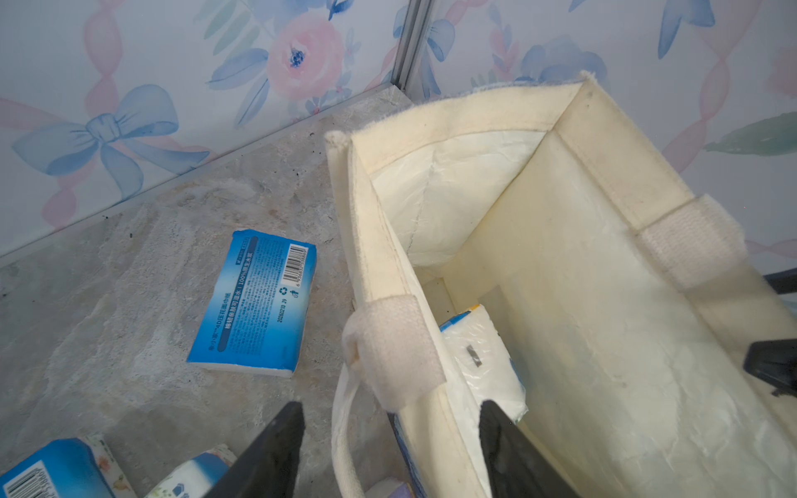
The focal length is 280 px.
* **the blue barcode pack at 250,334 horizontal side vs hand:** left
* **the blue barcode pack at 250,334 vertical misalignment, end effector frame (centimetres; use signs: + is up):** -9
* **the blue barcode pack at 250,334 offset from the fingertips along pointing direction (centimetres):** 14
